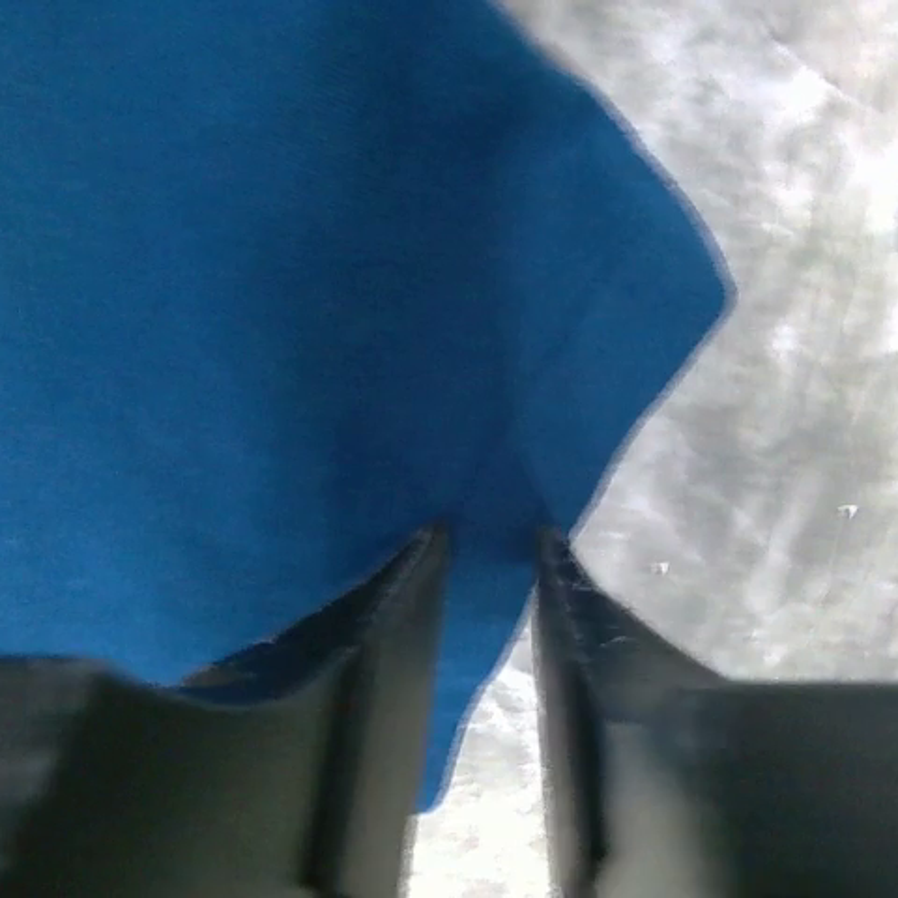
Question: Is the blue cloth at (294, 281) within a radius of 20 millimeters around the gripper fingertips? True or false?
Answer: False.

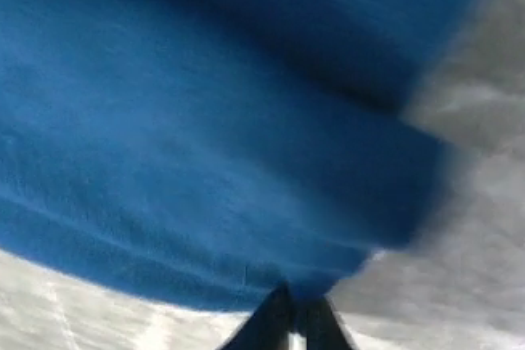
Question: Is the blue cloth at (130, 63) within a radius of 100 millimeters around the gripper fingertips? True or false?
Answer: True.

